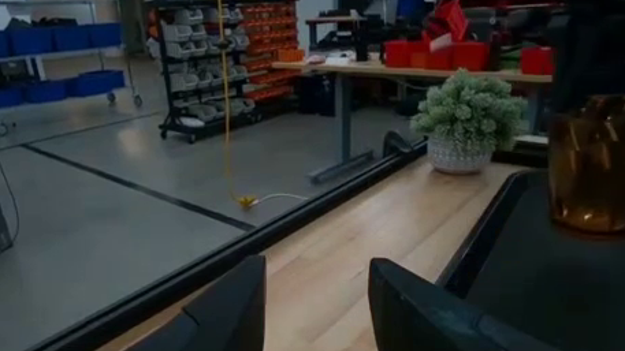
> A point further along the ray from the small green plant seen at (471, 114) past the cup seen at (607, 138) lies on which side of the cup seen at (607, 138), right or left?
Right.
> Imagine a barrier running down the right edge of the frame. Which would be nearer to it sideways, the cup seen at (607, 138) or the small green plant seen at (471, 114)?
The cup.
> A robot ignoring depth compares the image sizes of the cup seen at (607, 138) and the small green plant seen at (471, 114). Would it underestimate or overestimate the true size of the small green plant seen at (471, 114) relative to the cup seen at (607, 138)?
Underestimate.
